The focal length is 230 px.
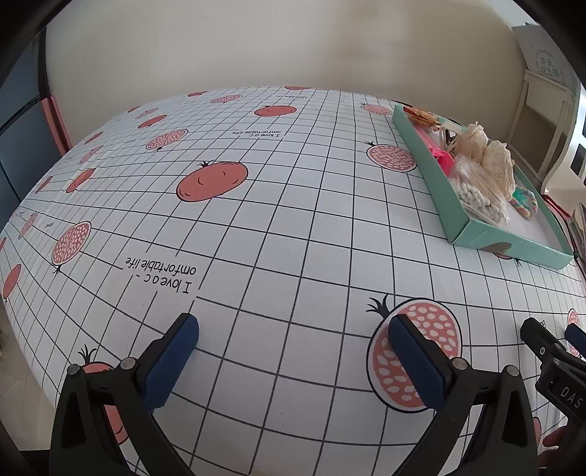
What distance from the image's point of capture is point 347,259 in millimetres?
133

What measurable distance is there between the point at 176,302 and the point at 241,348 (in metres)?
0.05

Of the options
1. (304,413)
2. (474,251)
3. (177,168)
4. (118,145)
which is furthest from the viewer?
(118,145)

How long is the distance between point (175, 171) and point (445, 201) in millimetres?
254

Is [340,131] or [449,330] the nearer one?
[449,330]

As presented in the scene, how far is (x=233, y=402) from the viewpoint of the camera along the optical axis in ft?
0.28

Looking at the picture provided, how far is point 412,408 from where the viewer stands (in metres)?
0.08

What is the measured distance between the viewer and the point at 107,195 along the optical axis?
0.613 ft

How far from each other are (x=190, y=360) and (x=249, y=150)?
0.20 m

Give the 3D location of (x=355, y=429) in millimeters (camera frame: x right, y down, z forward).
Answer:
(28, 81, 75)

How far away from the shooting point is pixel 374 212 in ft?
0.52

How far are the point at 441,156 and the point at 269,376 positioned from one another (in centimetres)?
25.3

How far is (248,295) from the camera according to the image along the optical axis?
11.9 centimetres

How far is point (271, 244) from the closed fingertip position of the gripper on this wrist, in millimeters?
42

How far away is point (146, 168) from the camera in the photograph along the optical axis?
0.21 m

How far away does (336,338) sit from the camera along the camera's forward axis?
0.342 ft

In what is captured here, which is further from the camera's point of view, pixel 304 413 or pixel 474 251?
pixel 474 251

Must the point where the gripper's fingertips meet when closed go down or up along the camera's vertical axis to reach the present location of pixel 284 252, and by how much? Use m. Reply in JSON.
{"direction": "up", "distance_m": 0.034}

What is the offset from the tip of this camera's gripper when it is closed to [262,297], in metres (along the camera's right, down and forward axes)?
(-0.016, -0.010, -0.012)

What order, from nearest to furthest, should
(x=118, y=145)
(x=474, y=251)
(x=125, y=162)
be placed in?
(x=474, y=251) → (x=125, y=162) → (x=118, y=145)

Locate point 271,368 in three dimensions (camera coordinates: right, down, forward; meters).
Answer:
(-0.010, 0.055, 0.095)

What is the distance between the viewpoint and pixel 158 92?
0.50 m

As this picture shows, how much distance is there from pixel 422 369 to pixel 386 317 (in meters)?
0.04

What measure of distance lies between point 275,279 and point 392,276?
0.228ft

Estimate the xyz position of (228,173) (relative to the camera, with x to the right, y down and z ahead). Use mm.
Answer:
(-58, -72, 191)

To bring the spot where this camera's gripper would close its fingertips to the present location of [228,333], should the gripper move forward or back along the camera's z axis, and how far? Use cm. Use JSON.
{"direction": "back", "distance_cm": 2.5}

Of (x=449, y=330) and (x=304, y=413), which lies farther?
(x=449, y=330)
